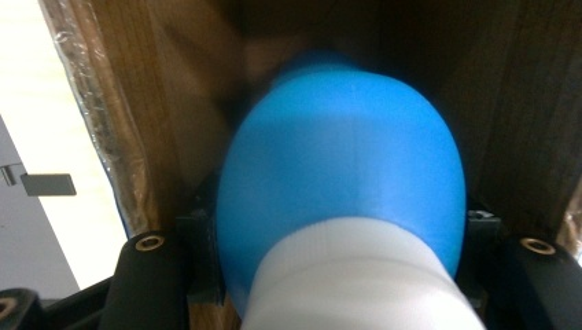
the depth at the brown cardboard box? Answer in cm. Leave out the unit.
8.0
